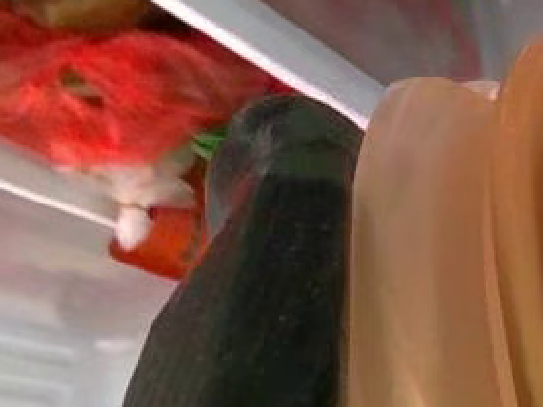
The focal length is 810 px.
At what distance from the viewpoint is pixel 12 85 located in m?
0.508

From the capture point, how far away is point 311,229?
0.071 metres

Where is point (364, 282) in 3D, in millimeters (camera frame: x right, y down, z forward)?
(9, 7, 74)

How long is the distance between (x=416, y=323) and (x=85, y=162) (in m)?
0.483

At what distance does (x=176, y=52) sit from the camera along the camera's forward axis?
1.605 ft

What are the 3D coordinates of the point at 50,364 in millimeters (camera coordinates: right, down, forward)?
(-221, 162, 889)

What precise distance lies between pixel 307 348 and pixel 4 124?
489mm

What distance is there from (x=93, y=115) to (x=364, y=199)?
0.456 meters

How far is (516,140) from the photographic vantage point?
78 millimetres

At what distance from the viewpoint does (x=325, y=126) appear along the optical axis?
89mm

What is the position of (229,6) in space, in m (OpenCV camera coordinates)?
(-0.020, -0.096, 0.393)

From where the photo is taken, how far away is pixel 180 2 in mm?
364

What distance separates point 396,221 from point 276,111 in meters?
0.024

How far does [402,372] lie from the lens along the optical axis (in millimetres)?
69

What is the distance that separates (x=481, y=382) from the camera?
65mm

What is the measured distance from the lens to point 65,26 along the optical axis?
489mm

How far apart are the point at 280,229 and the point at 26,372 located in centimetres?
84.8
